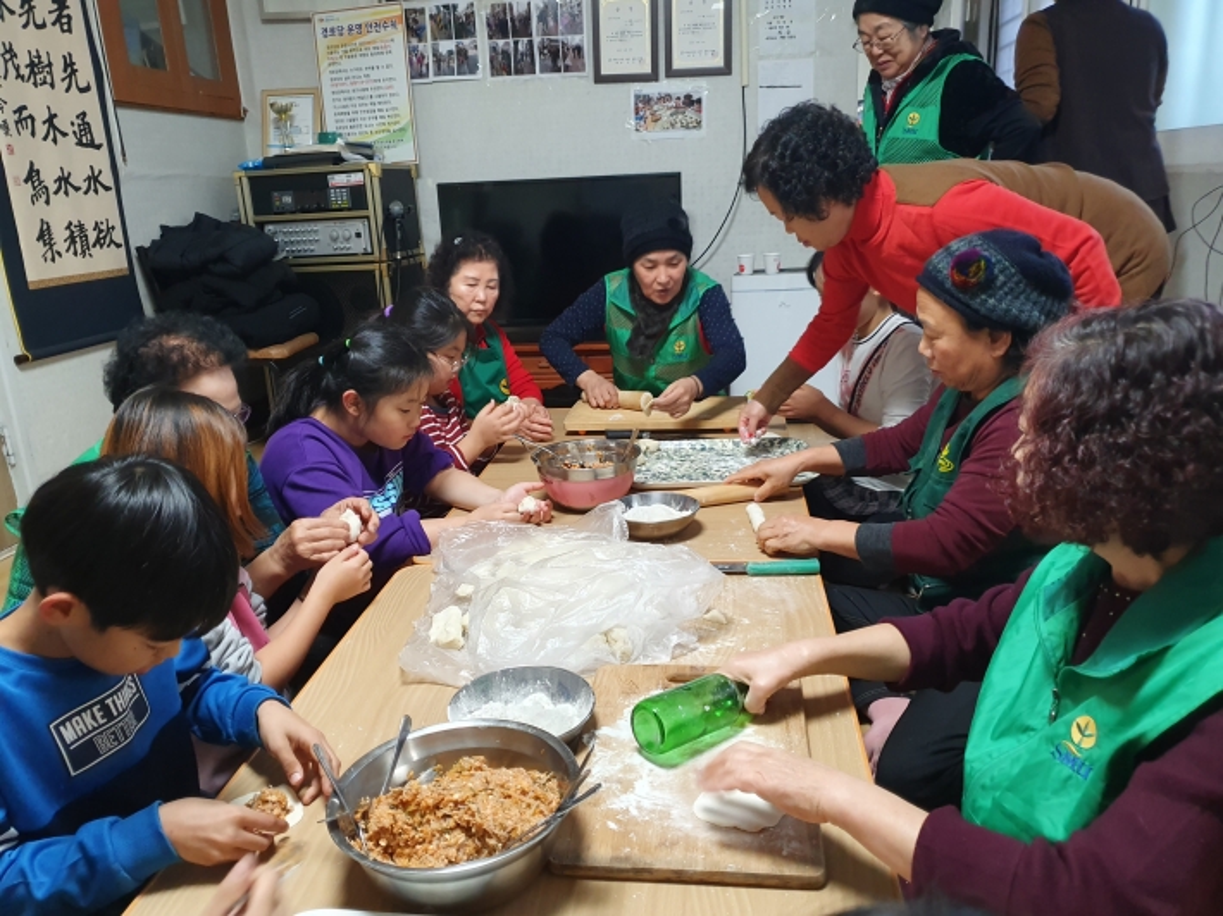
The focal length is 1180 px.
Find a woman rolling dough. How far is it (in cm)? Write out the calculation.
Location: (651, 321)
Edges: (617, 407), (672, 202)
Size in the image = √((672 - 617)² + (407 - 202)²) = 212 px
True size ≈ 59.7 cm
Distance = focal length · true size / size in the image = 1180 · 59.7 / 212 = 332.3 cm
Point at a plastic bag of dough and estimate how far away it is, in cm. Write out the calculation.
Location: (558, 600)
Edges: (421, 617), (720, 582)
Size in the image = √((720 - 421)² + (617 - 582)²) = 301 px
True size ≈ 42.4 cm
Distance = focal length · true size / size in the image = 1180 · 42.4 / 301 = 166.2 cm
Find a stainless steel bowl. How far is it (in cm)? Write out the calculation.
Location: (445, 753)
Edges: (381, 887), (538, 729)
Size in the image = √((538 - 381)² + (887 - 729)²) = 223 px
True size ≈ 23.8 cm
Distance = focal length · true size / size in the image = 1180 · 23.8 / 223 = 125.9 cm
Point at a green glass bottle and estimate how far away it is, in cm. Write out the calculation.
Location: (688, 713)
Edges: (633, 736), (746, 689)
Size in the image = √((746 - 633)² + (736 - 689)²) = 122 px
True size ≈ 14.3 cm
Distance = focal length · true size / size in the image = 1180 · 14.3 / 122 = 138.3 cm
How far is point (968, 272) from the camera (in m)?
1.851
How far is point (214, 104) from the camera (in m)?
4.482
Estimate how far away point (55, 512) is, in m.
1.290
